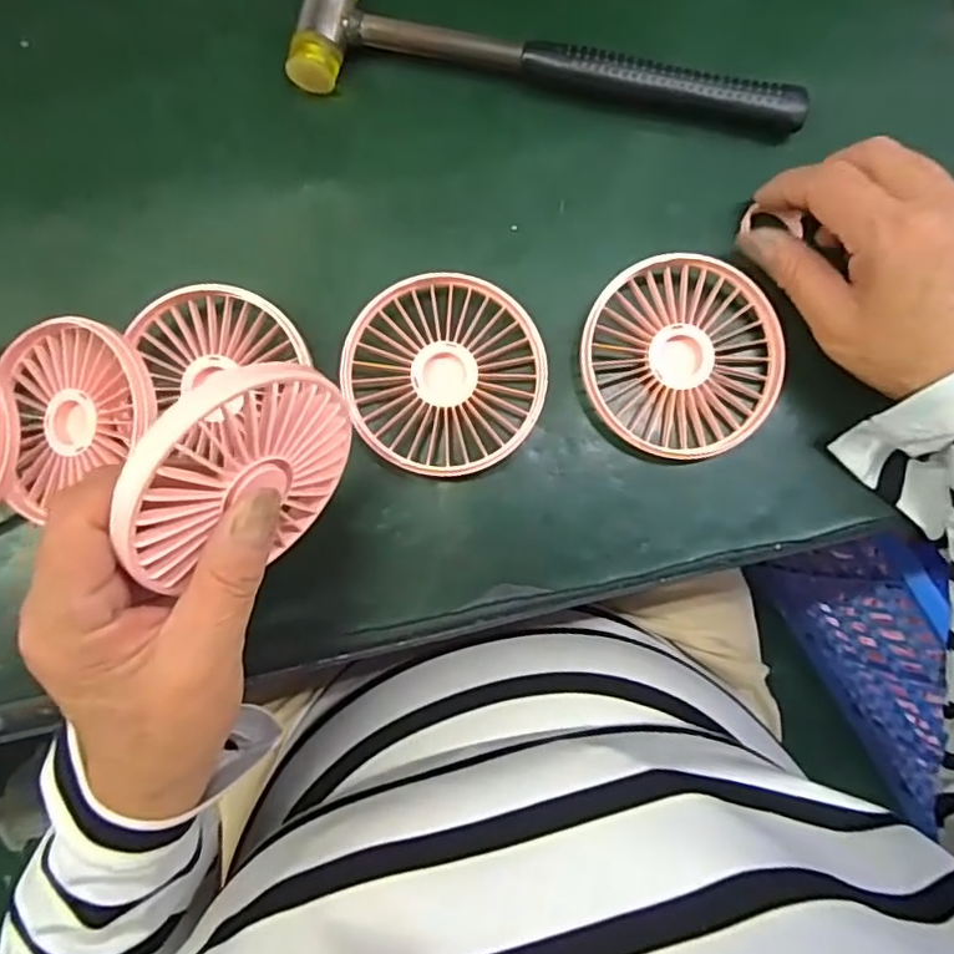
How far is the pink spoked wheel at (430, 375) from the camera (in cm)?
31.5
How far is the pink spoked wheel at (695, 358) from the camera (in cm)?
31.4
